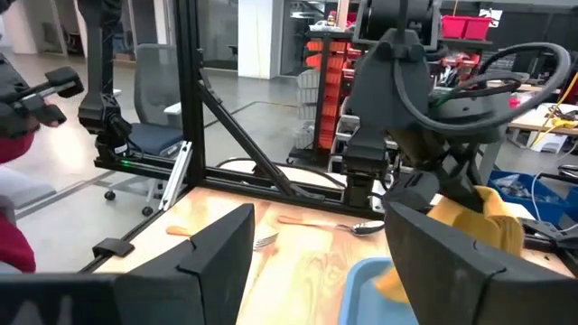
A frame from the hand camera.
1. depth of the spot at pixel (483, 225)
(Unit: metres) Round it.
0.3
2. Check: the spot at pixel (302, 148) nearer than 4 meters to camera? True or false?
true
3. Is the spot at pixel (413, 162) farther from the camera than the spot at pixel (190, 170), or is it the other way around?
spot at pixel (190, 170)
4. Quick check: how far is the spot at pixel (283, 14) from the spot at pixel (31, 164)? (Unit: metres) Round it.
4.5
